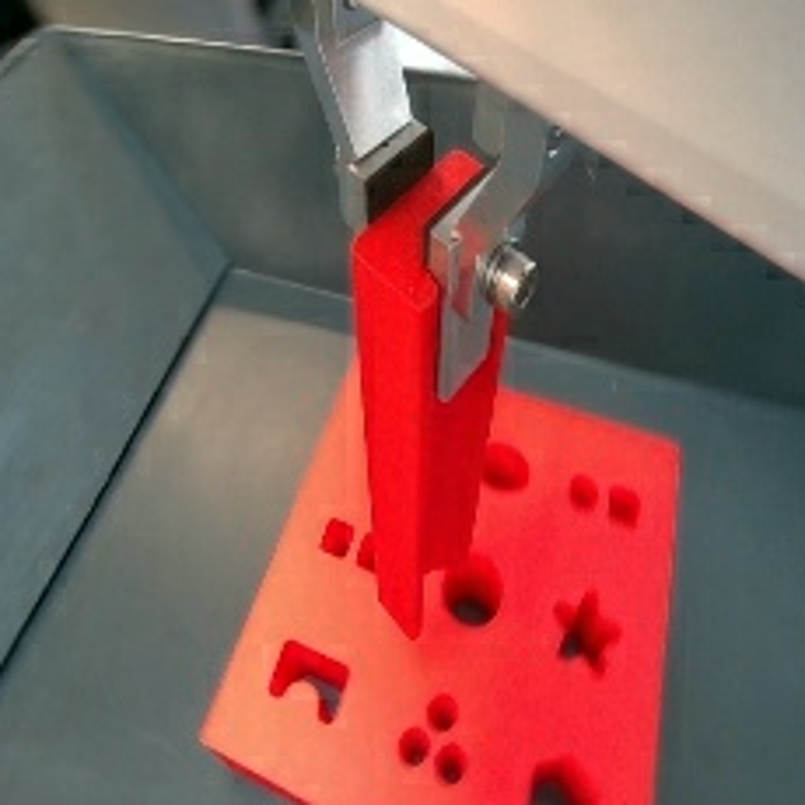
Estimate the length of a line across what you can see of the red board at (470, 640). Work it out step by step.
Physical size ~ 23.4 cm
Edges: (249, 616), (662, 662)
Apparent size = sqrt((662 - 249)**2 + (662 - 616)**2) = 416 px
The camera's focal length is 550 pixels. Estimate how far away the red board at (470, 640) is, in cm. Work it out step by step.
Depth = focal length * physical size / apparent size = 550 * 23.4 / 416 = 30.9 cm
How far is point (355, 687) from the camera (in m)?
0.301
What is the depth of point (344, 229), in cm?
47.4
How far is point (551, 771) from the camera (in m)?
0.290
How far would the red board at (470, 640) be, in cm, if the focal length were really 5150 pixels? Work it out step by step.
Depth = focal length * physical size / apparent size = 5150 * 23.4 / 416 = 289.7 cm
